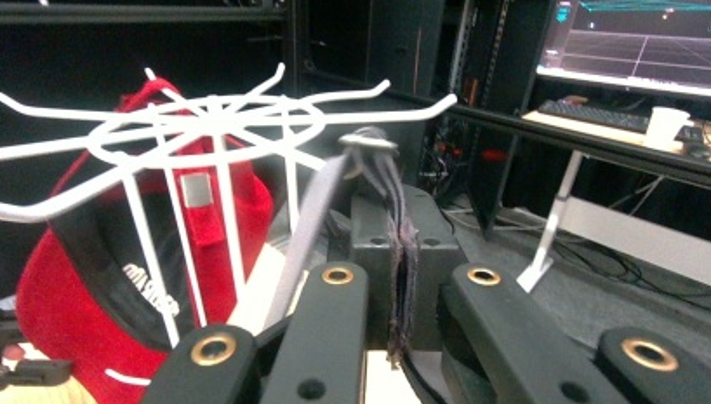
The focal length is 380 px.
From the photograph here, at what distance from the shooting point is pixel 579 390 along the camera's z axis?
48 mm

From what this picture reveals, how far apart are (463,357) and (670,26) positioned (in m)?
1.478

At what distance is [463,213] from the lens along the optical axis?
2110mm

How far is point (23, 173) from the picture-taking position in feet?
3.401

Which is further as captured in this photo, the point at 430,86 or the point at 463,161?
the point at 463,161

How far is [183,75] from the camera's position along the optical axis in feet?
4.103

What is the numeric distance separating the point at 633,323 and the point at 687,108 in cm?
80.0

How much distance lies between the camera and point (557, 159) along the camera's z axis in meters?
1.890

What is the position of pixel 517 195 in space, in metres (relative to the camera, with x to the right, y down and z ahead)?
(0.893, -0.034, 2.096)

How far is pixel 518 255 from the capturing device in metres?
1.797

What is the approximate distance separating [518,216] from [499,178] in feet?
1.939

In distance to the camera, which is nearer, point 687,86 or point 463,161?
point 687,86

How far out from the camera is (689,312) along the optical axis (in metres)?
1.524

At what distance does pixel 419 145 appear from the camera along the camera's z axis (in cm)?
157.9

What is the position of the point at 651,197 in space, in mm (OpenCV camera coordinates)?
(1226, -18, 1571)

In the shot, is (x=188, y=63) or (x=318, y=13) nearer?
(x=188, y=63)

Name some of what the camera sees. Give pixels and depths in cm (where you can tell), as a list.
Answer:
- monitor (644, 26): 114.7 cm
- grey fabric (378, 152)

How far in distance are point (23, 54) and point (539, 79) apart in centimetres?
161.3
